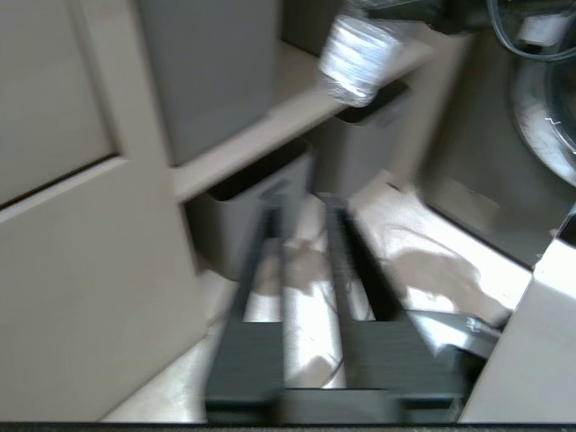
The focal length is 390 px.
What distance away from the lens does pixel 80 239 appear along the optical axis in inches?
17.45

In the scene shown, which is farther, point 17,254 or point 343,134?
point 343,134

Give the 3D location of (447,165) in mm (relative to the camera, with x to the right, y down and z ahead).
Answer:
(422, -133, 1054)

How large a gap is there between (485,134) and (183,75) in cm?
74.8

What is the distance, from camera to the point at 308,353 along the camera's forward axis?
0.851m

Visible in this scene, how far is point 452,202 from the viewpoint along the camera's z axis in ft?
3.622

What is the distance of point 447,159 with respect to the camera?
1.046 meters

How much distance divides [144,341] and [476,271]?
83.0 centimetres

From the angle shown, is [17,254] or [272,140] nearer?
[17,254]

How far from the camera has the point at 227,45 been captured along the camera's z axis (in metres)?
0.504

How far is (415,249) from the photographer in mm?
1071

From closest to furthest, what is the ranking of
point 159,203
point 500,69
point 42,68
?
point 42,68 → point 159,203 → point 500,69

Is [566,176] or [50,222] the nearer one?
[50,222]

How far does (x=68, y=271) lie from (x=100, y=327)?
14.4 centimetres

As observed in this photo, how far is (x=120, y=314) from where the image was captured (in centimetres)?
57.6

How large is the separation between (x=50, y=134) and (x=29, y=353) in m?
0.307

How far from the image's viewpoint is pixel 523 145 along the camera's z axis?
2.888 ft

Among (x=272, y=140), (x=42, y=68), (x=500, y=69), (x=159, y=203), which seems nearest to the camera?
(x=42, y=68)

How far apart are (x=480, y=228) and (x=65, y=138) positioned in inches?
40.55

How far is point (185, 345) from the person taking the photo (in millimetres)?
799

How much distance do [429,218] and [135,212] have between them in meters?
0.902

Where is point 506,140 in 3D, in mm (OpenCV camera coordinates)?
(494, -171, 904)

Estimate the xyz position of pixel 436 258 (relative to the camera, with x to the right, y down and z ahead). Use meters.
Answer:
(0.394, 0.114, 1.055)
